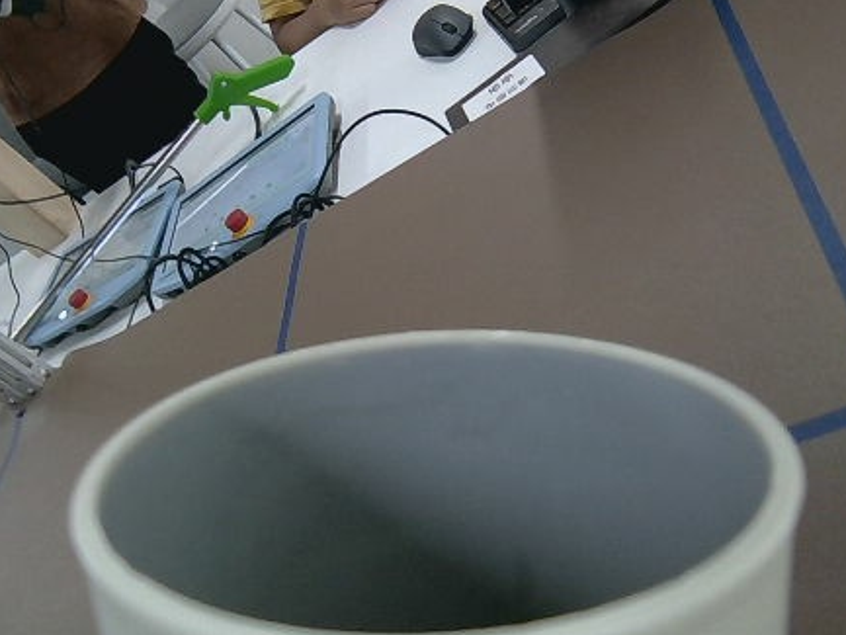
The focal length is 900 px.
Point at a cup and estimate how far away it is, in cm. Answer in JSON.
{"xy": [464, 551], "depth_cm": 15.5}
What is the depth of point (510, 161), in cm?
68.7
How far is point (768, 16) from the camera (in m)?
0.60
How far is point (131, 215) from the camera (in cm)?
139.8
